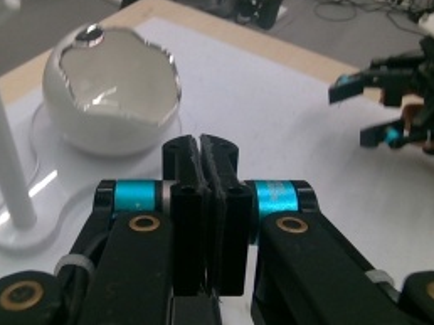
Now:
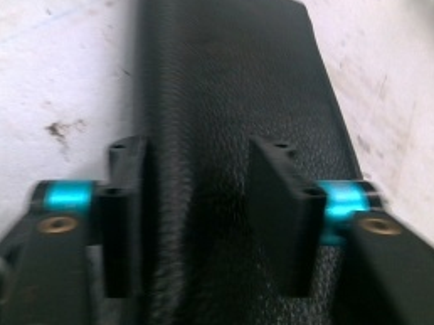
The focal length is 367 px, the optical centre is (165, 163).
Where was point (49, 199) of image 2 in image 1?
on the gripper
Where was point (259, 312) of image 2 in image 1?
out of view
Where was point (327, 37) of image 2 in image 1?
hidden
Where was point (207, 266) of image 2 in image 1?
out of view
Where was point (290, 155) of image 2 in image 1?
on the gripper
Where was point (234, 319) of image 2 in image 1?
out of view
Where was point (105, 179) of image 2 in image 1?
on the gripper
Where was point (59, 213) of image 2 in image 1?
on the gripper
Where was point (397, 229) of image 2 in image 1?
on the gripper
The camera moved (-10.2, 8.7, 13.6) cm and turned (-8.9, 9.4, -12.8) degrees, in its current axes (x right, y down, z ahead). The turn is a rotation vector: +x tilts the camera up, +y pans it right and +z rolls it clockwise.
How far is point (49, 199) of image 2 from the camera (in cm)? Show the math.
In image 1: it moves with the camera, so can't triangulate
Estimated depth ≈ 7.6 cm
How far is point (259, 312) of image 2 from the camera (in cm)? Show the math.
In image 1: out of view, so can't triangulate
Estimated depth ≈ 8.3 cm
